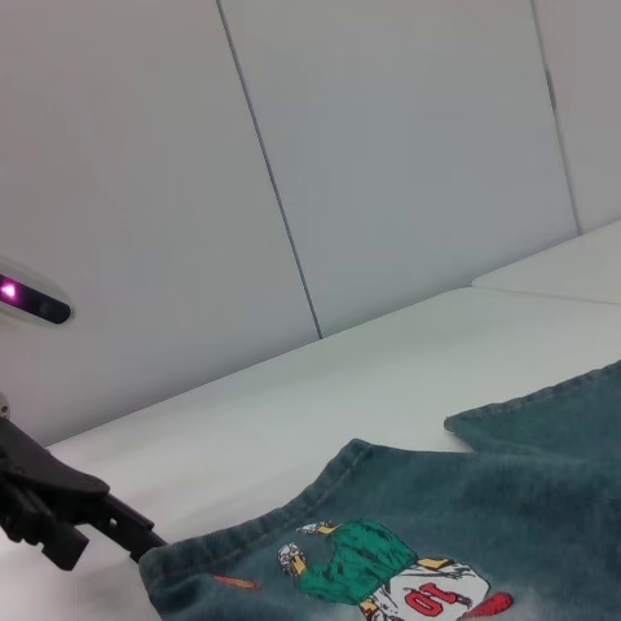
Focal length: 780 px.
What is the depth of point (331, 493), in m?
0.52
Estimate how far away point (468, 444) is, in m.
0.54
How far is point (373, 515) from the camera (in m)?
0.48
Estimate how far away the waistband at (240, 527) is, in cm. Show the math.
True size ~ 16.0 cm
Edge pixels: (143, 581), (360, 462)
Size in pixels = sqrt((360 - 143)**2 + (581 - 462)**2) = 247 px
Depth = focal length * true size / size in pixels = 780 * 16.0 / 247 = 50.5 cm
